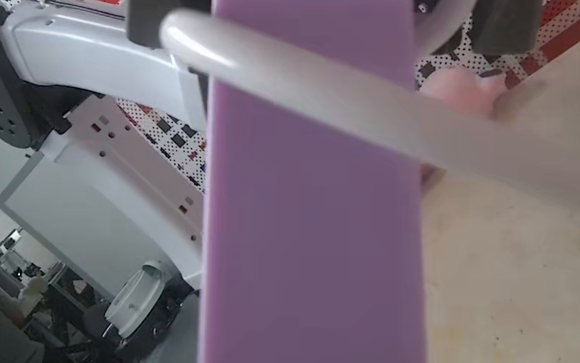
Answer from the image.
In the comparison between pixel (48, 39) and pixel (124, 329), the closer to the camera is pixel (48, 39).
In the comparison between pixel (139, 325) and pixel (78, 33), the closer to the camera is pixel (78, 33).
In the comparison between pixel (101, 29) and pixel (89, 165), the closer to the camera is pixel (101, 29).
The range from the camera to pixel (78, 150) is 0.439 m.
